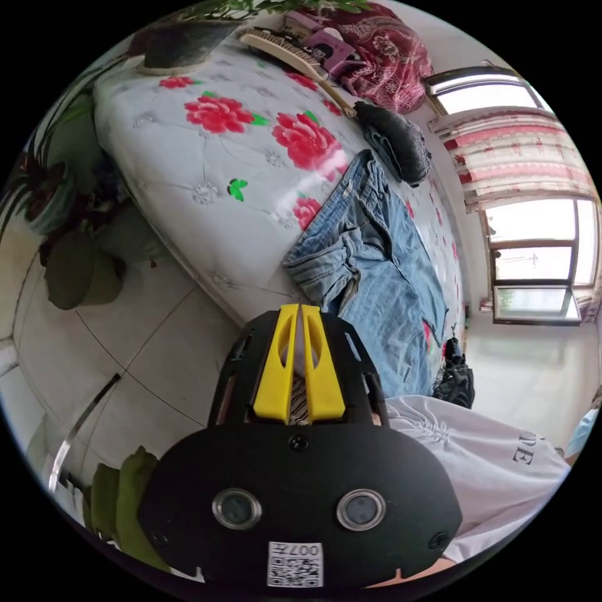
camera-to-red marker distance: not in view
